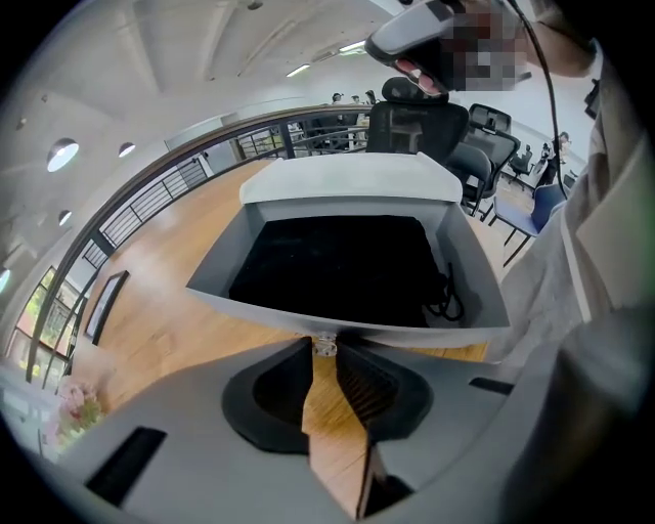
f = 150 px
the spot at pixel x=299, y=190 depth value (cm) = 15.2
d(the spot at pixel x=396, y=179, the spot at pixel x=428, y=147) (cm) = 62.9
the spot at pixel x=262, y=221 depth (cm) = 19.4
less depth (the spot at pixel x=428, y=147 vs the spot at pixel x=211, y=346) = spot at pixel x=211, y=346
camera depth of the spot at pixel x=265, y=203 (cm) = 18.1
